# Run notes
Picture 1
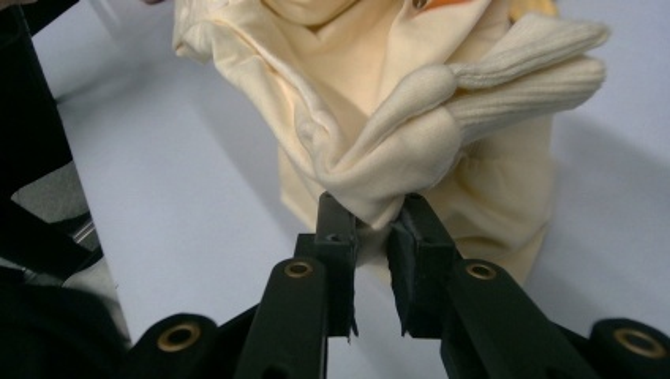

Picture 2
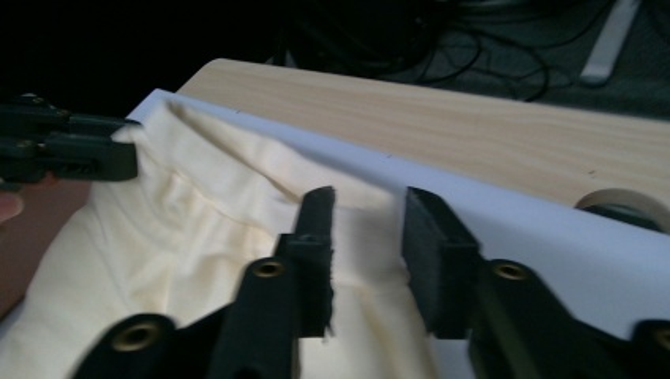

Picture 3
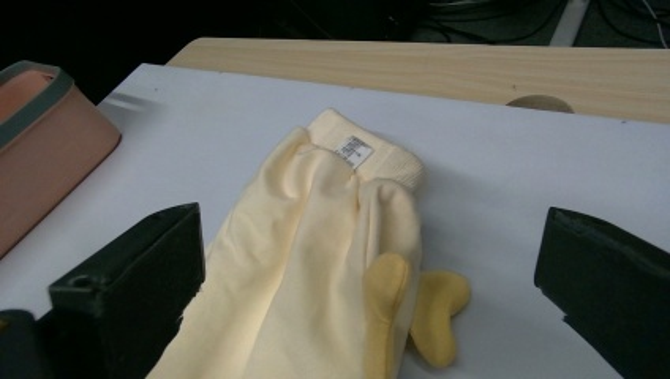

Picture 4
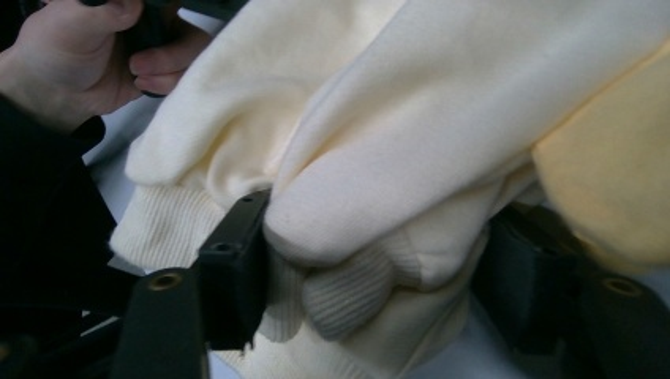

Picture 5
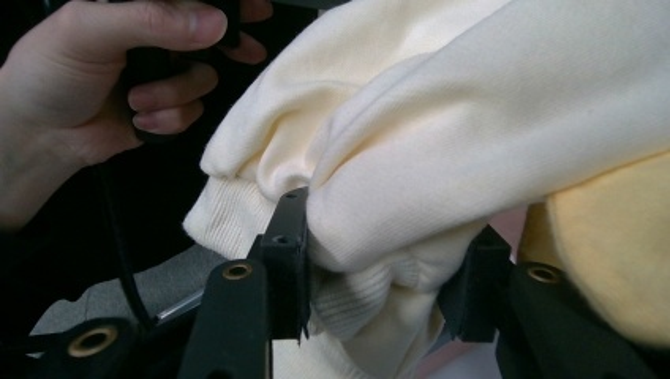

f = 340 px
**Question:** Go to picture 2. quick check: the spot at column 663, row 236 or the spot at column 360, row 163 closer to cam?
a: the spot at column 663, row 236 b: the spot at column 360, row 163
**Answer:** a

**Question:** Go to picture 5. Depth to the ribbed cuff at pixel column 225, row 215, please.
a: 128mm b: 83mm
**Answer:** a

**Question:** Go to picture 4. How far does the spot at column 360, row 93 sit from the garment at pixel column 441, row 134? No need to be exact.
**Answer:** 20mm

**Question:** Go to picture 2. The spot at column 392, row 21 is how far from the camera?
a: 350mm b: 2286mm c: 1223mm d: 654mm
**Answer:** c

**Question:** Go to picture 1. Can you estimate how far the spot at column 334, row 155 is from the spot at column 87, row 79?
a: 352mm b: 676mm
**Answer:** a

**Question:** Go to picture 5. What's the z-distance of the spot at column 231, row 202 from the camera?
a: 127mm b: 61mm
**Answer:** a

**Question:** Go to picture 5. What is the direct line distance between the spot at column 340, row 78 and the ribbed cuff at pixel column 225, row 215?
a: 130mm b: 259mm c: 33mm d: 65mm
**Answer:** d

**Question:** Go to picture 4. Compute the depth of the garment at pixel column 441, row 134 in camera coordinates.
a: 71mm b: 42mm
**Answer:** a

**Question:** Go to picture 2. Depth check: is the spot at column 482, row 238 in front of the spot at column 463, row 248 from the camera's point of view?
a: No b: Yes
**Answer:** a

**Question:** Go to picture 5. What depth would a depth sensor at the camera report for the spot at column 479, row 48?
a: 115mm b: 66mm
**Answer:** b

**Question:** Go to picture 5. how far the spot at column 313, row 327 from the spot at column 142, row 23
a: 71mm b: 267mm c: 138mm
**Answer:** c

